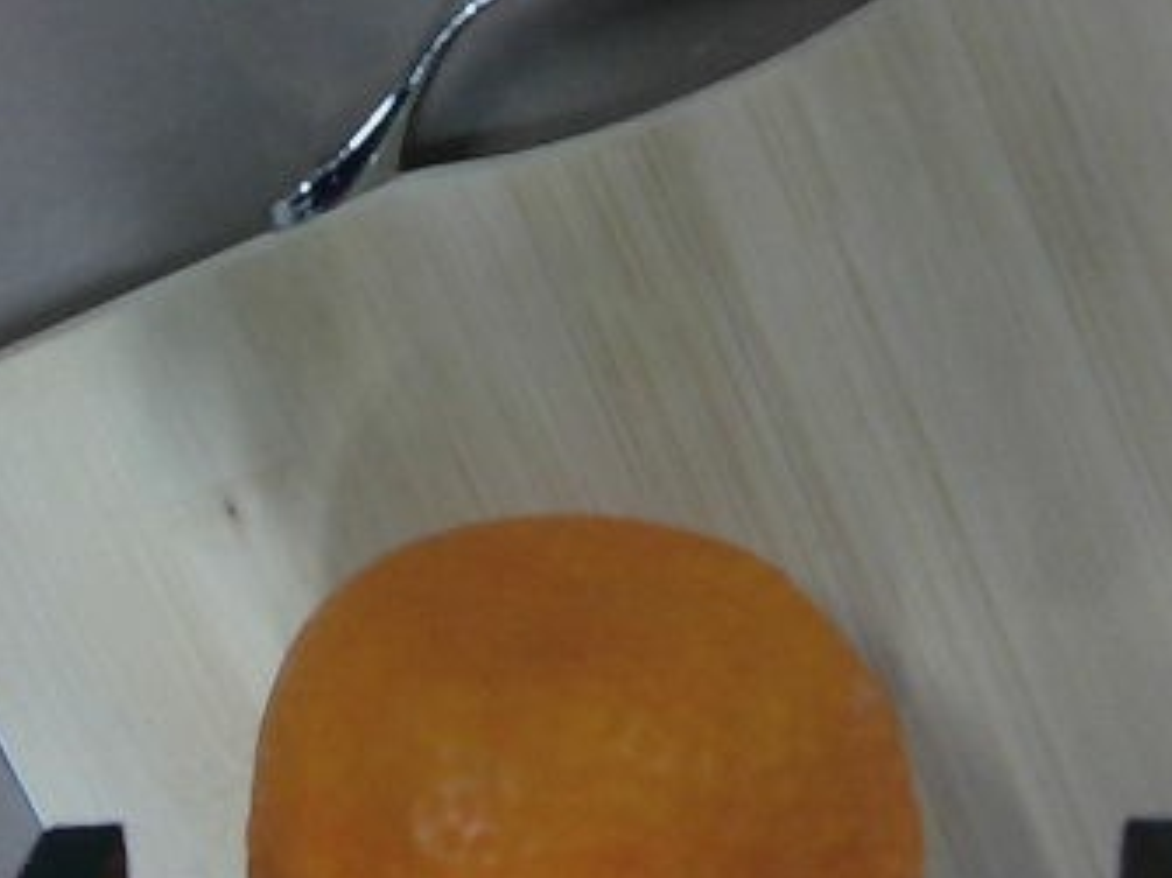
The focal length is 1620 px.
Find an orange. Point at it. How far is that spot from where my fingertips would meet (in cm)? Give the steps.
Where the fingertips would meet: pixel (610, 864), depth ≈ 16.0 cm
Orange: pixel (589, 809), depth ≈ 14.4 cm
Ahead = object depth - fingertip depth = 14.4 - 16.0 = -1.6 cm
Right of the fingertips ≈ -0.3 cm
Down from the fingertips ≈ -1.1 cm
Total distance = √(ahead² + right² + down²) = √((-1.6)² + (-0.3)² + (-1.1)²) = 2.0 cm
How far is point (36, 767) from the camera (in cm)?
22.4
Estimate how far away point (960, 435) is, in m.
0.205
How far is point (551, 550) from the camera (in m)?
0.176
